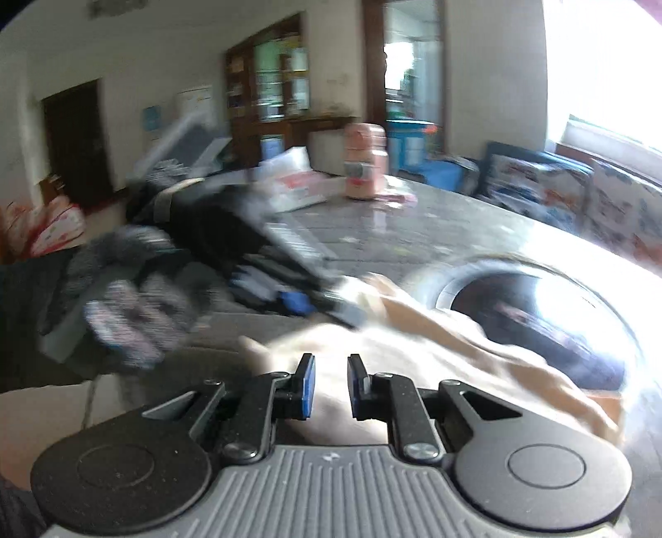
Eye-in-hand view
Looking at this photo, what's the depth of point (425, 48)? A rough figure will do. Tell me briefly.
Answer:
Close to 311 centimetres.
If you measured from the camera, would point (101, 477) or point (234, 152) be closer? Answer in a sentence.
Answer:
Point (101, 477) sits closer.
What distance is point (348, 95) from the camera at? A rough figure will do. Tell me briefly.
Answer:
Roughly 251 centimetres from the viewpoint.
